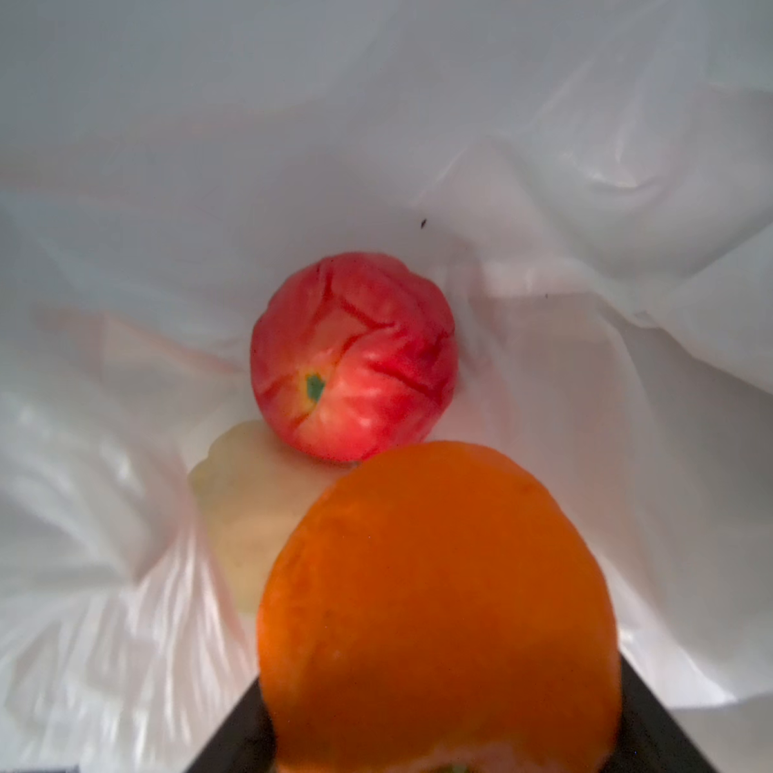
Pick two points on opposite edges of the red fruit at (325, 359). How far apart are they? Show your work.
Real size ≈ 6.7 cm
Opposite edges: (251, 369), (456, 343)
Size in the image = √((456 - 251)² + (369 - 343)²) = 207 px
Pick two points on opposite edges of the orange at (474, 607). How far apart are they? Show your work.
Real size ≈ 5.9 cm
Opposite edges: (259, 607), (611, 607)
Size in the image = 611 - 259 = 352 px
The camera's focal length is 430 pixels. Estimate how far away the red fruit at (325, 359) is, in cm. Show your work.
Depth = focal length × real size / size in the image = 430 × 6.7 / 207 = 13.9 cm
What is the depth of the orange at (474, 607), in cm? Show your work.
Depth = focal length × real size / size in the image = 430 × 5.9 / 352 = 7.2 cm
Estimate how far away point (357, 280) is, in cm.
13.2
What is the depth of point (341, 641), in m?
0.066
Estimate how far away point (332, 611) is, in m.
0.068
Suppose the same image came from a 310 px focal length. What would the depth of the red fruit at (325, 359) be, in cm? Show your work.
Depth = focal length × real size / size in the image = 310 × 6.7 / 207 = 10.0 cm
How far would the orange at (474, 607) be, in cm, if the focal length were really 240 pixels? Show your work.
Depth = focal length × real size / size in the image = 240 × 5.9 / 352 = 4.0 cm
